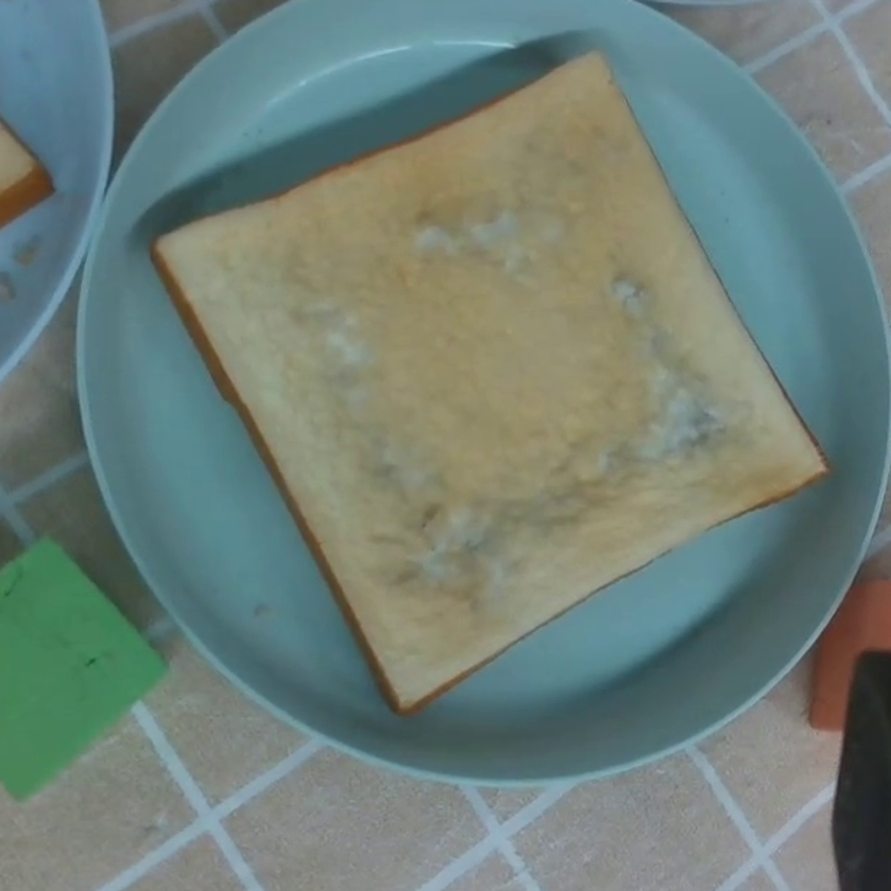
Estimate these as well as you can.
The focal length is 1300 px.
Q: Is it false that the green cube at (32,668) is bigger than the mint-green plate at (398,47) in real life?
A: yes
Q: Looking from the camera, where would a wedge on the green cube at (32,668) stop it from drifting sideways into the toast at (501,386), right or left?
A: right
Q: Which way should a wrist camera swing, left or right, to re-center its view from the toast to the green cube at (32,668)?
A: left
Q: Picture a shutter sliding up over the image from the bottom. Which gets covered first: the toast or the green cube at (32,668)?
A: the green cube
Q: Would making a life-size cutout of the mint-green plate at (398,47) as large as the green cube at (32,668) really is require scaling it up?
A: no
